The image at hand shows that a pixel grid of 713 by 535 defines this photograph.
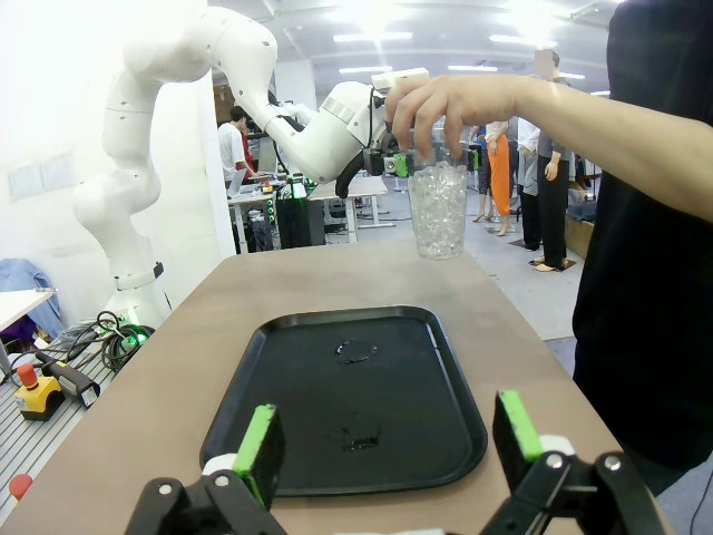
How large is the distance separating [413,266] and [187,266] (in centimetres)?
156.9

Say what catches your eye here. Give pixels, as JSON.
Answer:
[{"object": "cup", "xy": [437, 212]}]

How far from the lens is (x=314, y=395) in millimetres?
416

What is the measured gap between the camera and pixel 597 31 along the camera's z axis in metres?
3.987

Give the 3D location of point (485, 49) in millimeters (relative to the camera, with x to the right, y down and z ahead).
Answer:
(2015, -3394, 5076)

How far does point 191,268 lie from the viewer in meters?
2.006

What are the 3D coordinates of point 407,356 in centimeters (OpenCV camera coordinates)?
(6.9, 8.8, 46.6)

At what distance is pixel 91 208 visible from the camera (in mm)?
702

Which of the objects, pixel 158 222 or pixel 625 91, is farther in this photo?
pixel 158 222

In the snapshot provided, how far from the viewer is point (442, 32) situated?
4635 mm

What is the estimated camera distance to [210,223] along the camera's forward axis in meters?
1.940

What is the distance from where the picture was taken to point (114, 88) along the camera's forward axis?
69.5 centimetres

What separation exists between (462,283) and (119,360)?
69.7 cm

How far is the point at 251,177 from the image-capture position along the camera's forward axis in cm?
374.1

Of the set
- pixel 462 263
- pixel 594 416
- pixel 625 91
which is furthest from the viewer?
pixel 462 263

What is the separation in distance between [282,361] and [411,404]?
0.592ft

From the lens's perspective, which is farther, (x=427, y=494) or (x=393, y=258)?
(x=393, y=258)

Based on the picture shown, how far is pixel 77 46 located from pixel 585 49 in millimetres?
6205
